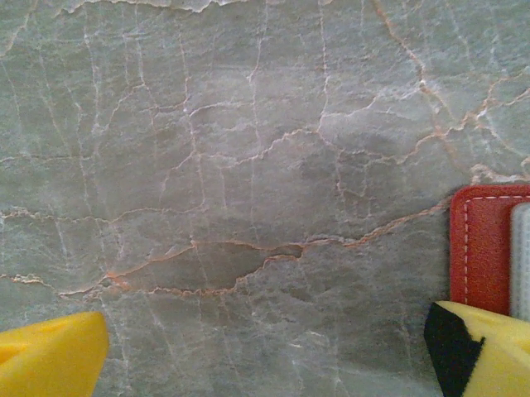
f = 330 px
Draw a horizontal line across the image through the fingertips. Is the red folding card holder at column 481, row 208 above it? Yes.
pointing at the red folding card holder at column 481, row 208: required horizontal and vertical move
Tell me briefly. About 6.0 cm right and 3.0 cm up.
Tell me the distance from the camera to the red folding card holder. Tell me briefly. Roughly 9.0 cm.
